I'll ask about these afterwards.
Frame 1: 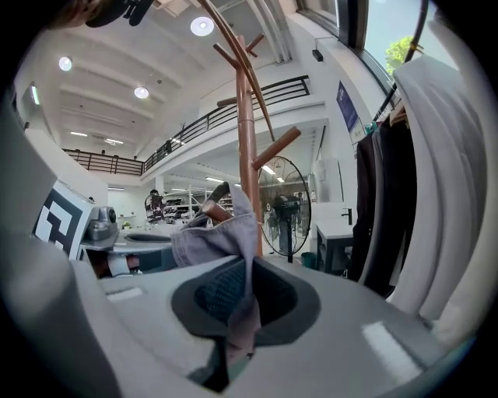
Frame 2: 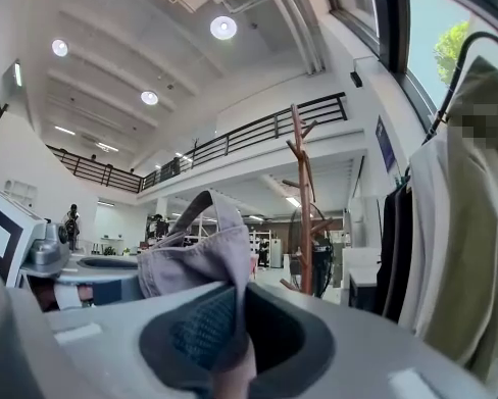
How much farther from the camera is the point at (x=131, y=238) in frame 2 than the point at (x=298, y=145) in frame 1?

2.32 m

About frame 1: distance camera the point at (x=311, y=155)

3.55 m

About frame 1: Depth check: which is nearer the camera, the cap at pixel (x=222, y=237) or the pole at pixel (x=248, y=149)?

the cap

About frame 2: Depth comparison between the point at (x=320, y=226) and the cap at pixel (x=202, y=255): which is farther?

the point at (x=320, y=226)

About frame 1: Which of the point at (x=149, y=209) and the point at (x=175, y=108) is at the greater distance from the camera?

the point at (x=175, y=108)

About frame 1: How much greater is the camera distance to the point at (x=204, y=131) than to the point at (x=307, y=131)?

0.49 m

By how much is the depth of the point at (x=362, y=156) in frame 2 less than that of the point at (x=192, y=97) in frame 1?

0.84 m

